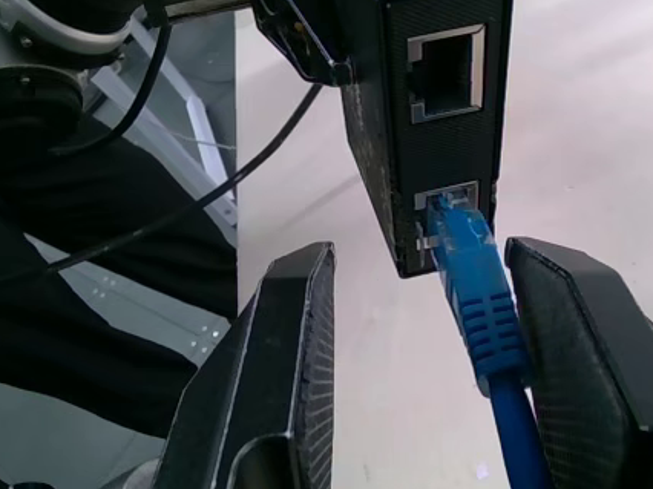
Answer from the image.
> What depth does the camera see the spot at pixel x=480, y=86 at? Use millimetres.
Approximately 94 mm.
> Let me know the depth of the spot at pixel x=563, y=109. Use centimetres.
Approximately 27.7 cm.
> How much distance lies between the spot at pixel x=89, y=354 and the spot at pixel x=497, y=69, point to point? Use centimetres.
Approximately 90.8 cm.
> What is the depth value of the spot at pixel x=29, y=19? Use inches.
Approximately 9.6 in.
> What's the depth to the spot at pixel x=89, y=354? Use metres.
Approximately 0.901 m.
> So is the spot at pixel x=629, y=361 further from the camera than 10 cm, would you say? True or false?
False.
